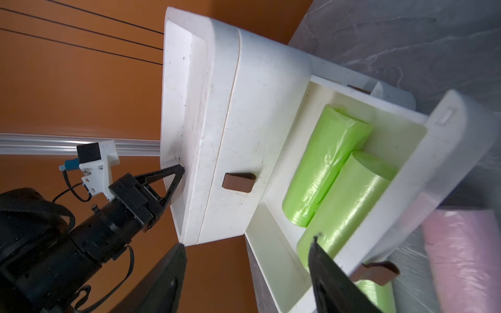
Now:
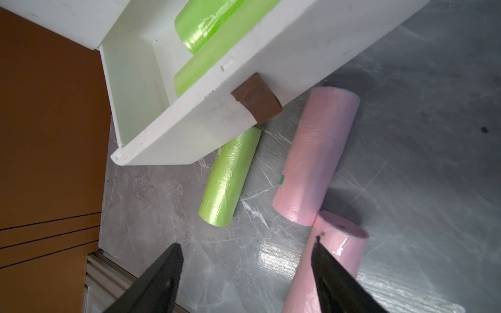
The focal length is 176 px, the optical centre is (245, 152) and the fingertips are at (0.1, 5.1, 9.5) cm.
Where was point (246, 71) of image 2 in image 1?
[354, 267]
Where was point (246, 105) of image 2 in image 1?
[365, 278]
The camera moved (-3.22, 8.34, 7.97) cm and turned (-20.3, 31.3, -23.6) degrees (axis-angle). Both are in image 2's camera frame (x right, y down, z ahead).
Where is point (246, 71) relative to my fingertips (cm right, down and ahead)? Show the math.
In image 1: (354, 267)
Lens distortion: small, but non-square pixels can throw off triangulation
Depth by eye ≈ 10.3 cm
Right of the camera ≈ 0.1 cm
Down from the camera ≈ -4.5 cm
From the fingertips = (right, down, depth) − fingertips = (0.1, -4.5, 10.3) − (0.1, 5.1, 9.5) = (0.0, -9.6, 0.8) cm
If I closed now, would that point be between the fingertips? no
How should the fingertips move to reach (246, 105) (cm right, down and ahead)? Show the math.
In image 1: (365, 278)
Lens distortion: small, but non-square pixels can throw off triangulation
Depth by eye ≈ 12.3 cm
Right of the camera ≈ 0.1 cm
Down from the camera ≈ -3.1 cm
From the fingertips = (right, down, depth) − fingertips = (0.1, -3.1, 12.3) − (0.1, 5.1, 9.5) = (0.0, -8.2, 2.8) cm
If I closed now, would that point be between the fingertips? no
